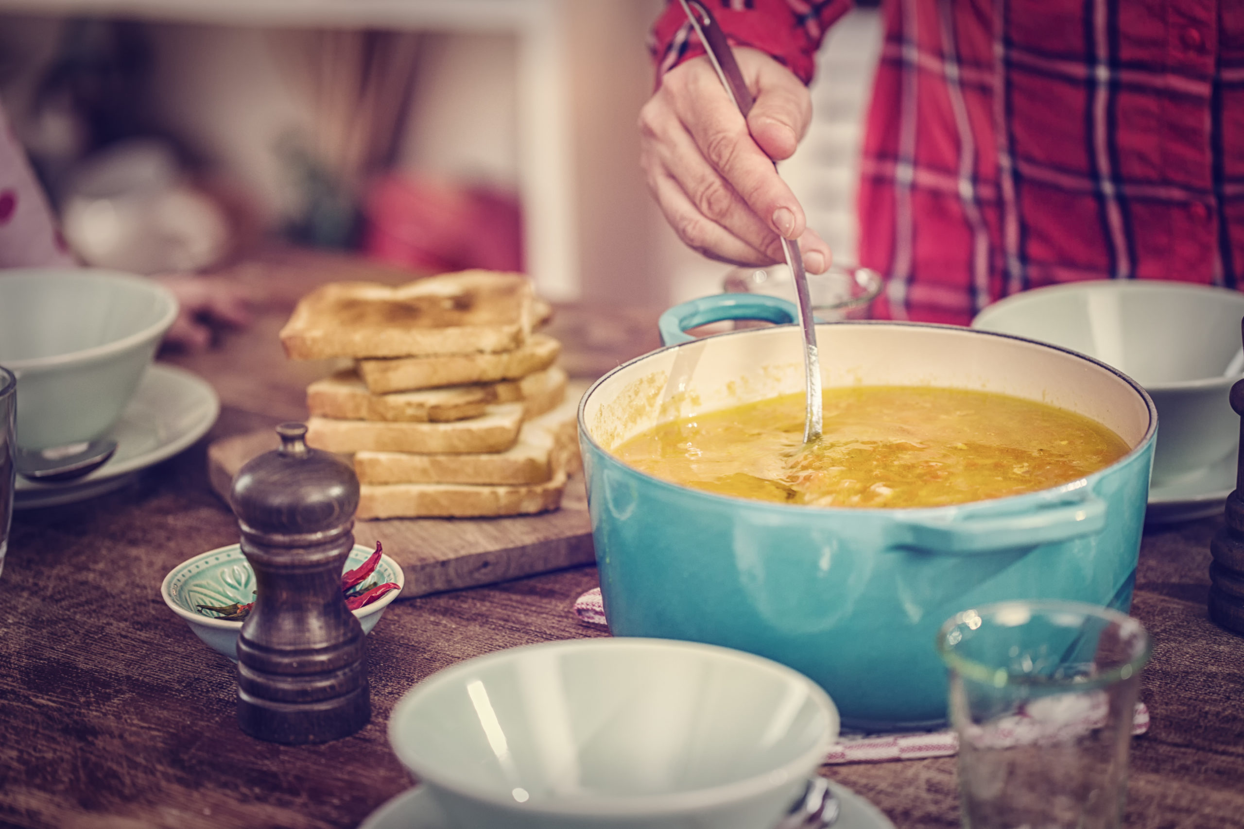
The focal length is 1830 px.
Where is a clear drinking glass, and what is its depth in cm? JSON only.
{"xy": [820, 289], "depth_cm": 104.4}
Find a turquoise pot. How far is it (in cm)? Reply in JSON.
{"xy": [849, 553], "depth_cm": 68.1}
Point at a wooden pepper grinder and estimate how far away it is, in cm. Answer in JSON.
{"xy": [298, 597], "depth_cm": 72.6}
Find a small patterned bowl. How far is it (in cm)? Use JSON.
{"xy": [239, 587], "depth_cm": 81.1}
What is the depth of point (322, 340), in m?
0.969
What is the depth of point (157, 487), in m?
1.004
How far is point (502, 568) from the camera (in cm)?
88.5
